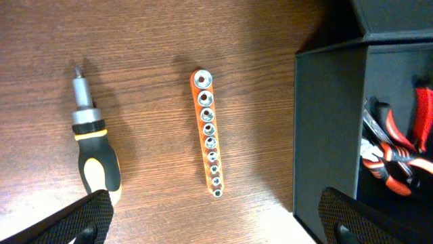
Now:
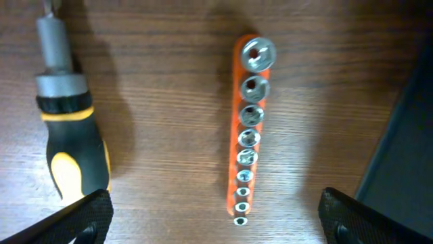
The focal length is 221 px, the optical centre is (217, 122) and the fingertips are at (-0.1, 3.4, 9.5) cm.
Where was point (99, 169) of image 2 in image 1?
[115, 170]
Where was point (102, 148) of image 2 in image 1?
[115, 156]
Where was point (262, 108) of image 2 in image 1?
[212, 109]
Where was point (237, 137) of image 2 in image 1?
[202, 130]
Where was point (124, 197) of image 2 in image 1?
[131, 199]
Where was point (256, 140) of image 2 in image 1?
[214, 130]
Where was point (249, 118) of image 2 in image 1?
[207, 117]
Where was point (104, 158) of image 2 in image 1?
[117, 163]
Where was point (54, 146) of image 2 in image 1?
[85, 155]
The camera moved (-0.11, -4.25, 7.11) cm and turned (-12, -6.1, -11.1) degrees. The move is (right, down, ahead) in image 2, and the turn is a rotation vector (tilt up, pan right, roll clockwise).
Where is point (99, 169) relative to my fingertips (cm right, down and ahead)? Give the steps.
In image 1: (115, 170)
Lens distortion: small
With the camera's turn undone = (115, 170) rotated by (12, 6.1, 11.1) degrees = (141, 105)
Shift in y = 105 - 169 = -64 px
Pixels from centre = 105 - 122 = -17 px
Depth = (focal length × move down - pixels from centre × move ahead) / shift = (221 × (-4.25) - (-17) × 7.11) / (-64) = (-939.25 - (-120.87)) / (-64) = -818.38 / (-64) = 12.8 cm
Right of the camera = (x - centre x) × depth / focal length = (99 - 217) × 12.8 / 221 = -6.8 cm
Down from the camera = (y - centre y) × depth / focal length = (169 - 122) × 12.8 / 221 = 2.7 cm
From the fingertips = (right, down, depth) - fingertips = (-6.8, 2.7, 12.8) - (-0.1, 3.4, 9.5) = (-6.7, -0.7, 3.3) cm
Between the fingers? no
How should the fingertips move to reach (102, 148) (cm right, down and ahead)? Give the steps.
In image 1: (115, 156)
Lens distortion: small
With the camera's turn undone = (115, 156) rotated by (12, 6.1, 11.1) degrees = (142, 92)
Shift in y = 92 - 148 = -56 px
Pixels from centre = 92 - 122 = -30 px
Depth = (focal length × move down - pixels from centre × move ahead) / shift = (221 × (-4.25) - (-30) × 7.11) / (-56) = (-939.25 - (-213.3)) / (-56) = -725.95 / (-56) = 13.0 cm
Right of the camera = (x - centre x) × depth / focal length = (102 - 217) × 13.0 / 221 = -6.8 cm
Down from the camera = (y - centre y) × depth / focal length = (148 - 122) × 13.0 / 221 = 1.5 cm
From the fingertips = (right, down, depth) - fingertips = (-6.8, 1.5, 13.0) - (-0.1, 3.4, 9.5) = (-6.7, -1.9, 3.5) cm
Between the fingers? no
